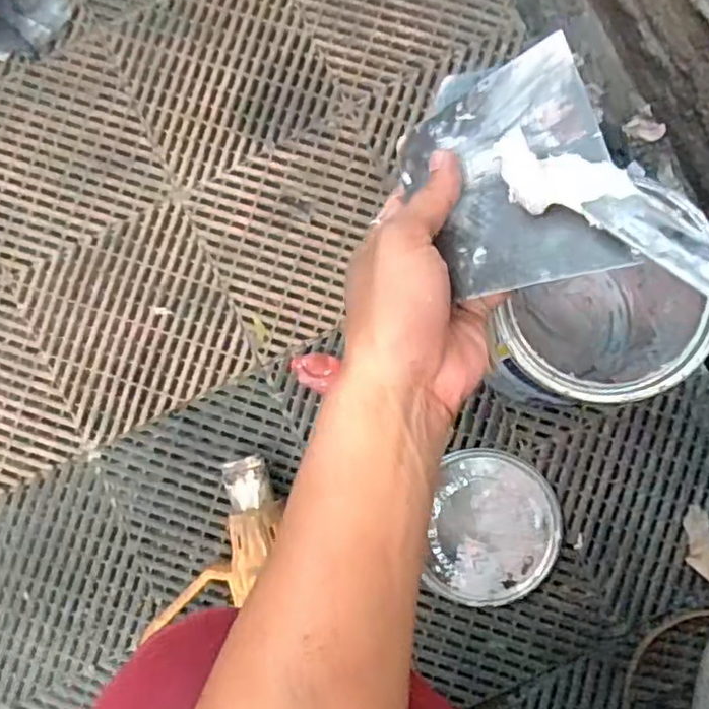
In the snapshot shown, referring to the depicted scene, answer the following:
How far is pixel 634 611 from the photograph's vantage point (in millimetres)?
664

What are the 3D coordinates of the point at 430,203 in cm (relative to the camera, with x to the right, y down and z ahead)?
(3.6, -7.2, 32.6)

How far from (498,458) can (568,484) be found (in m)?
0.075

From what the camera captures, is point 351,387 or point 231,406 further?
point 231,406

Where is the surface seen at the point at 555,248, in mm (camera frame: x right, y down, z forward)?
(91, -48, 309)

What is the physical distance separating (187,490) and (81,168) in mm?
363

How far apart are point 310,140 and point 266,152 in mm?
48

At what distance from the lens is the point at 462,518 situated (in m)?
0.675

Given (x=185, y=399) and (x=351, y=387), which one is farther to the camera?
(x=185, y=399)

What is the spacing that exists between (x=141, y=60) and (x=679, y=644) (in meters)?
0.816

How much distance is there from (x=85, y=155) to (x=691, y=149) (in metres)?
0.745

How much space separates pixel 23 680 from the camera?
674mm

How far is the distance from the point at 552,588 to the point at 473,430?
0.582 feet

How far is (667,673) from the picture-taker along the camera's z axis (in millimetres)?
654

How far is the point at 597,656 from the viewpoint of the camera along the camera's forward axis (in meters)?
0.664

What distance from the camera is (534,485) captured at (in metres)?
0.671

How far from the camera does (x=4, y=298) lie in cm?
70.6

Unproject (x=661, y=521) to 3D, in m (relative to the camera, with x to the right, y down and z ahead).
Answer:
(0.309, 0.169, 0.674)

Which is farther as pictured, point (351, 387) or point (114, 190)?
point (114, 190)

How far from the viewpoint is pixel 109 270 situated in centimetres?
70.9

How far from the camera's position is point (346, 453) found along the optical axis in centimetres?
29.5
